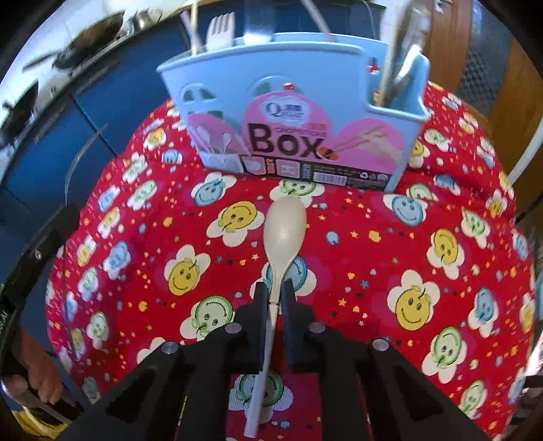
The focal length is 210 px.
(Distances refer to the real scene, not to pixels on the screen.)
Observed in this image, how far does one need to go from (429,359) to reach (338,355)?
3.42 inches

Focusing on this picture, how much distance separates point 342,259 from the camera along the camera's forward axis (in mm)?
125

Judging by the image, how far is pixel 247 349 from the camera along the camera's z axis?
7.1 cm

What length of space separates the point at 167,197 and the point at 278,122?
0.408ft

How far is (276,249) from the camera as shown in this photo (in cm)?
13.1

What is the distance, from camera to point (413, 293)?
10.8 cm

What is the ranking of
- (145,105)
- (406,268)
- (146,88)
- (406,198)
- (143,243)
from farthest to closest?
(145,105) > (146,88) > (143,243) > (406,198) > (406,268)

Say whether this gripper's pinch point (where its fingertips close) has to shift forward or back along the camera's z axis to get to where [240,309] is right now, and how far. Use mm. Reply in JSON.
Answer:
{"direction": "back", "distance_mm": 36}

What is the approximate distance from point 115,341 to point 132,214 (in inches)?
4.90

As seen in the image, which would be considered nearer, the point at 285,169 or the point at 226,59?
the point at 226,59

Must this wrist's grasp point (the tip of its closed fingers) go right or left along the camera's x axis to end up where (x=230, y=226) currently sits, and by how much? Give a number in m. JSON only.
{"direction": "left", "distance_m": 0.032}

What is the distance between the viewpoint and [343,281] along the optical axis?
120 millimetres

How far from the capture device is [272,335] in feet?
0.353

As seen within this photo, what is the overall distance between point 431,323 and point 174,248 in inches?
7.63

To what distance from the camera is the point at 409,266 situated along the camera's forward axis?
0.380ft

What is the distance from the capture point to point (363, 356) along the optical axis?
0.064 meters

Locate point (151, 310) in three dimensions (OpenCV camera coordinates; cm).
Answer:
(-9.2, 5.7, 13.3)

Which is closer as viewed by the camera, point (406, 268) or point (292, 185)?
point (406, 268)

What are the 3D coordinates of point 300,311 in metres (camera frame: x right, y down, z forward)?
(0.013, 0.036, 0.093)

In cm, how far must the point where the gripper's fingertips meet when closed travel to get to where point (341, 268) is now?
4.5

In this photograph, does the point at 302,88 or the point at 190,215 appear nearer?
the point at 302,88

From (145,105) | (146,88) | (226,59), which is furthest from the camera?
(145,105)

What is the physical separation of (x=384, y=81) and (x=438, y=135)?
128 mm

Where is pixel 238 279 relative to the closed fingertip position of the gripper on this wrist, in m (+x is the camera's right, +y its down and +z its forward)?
(-0.023, -0.008, 0.003)

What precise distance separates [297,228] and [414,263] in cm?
8.6

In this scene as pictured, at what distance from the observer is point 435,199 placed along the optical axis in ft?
0.491

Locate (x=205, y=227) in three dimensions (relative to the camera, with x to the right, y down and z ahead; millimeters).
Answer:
(-51, -6, 154)
